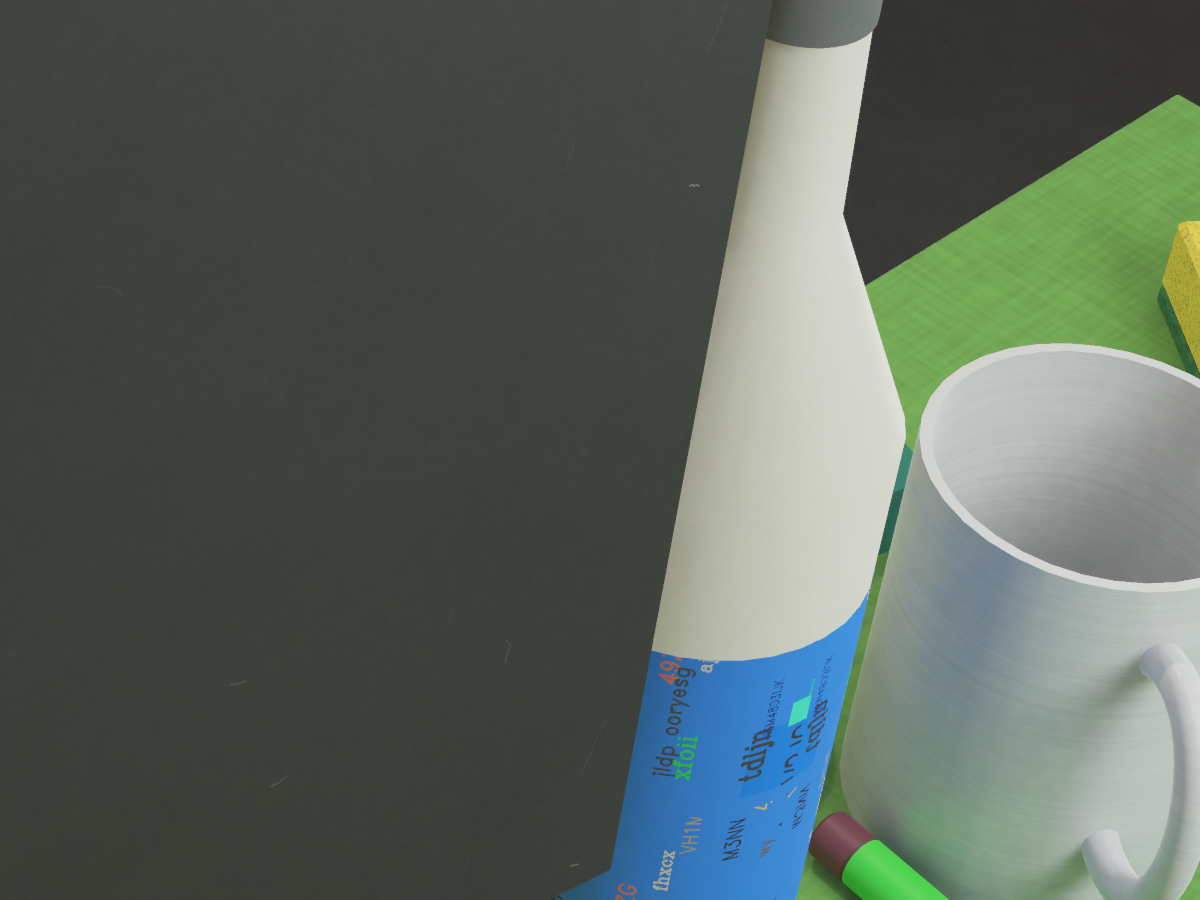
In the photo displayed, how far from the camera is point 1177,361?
105.0cm

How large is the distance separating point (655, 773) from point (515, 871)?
2.97 inches

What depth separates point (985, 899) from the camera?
863 mm

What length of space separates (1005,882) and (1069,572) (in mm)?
101

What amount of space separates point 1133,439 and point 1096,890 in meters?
0.113

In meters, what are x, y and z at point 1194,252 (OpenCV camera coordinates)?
(0.179, -0.059, 1.042)

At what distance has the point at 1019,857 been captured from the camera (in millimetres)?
852

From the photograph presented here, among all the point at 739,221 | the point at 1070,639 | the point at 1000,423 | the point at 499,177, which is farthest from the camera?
the point at 1000,423

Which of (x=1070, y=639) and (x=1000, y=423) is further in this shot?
(x=1000, y=423)

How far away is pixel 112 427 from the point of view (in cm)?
50.9

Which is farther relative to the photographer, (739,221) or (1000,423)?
(1000,423)

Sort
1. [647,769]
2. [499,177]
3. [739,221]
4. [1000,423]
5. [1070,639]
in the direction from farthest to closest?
[1000,423], [1070,639], [647,769], [739,221], [499,177]

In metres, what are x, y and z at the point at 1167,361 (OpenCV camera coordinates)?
(0.172, -0.027, 1.049)

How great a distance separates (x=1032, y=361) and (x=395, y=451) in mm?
335

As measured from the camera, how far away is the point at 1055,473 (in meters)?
0.886

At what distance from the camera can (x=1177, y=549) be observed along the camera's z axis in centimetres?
88.3

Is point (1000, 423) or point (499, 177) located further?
point (1000, 423)

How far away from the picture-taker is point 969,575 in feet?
2.660

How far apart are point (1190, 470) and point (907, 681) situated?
93 mm

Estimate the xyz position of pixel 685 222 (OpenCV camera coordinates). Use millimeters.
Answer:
(14, -37, 569)

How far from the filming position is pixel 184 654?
552 mm

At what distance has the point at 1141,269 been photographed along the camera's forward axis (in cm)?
108.4

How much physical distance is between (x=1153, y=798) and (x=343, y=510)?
1.144 feet
